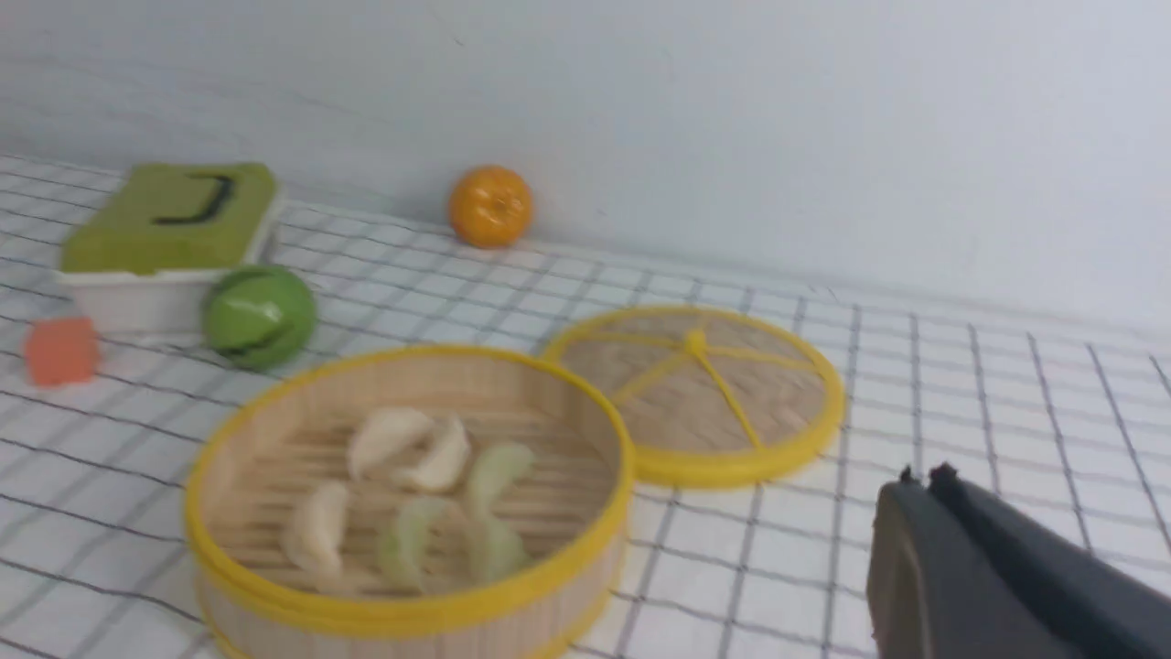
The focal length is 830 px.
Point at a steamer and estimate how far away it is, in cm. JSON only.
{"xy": [402, 623], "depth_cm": 34.3}
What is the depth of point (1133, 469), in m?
0.55
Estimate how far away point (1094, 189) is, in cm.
65.1
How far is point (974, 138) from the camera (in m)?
0.66
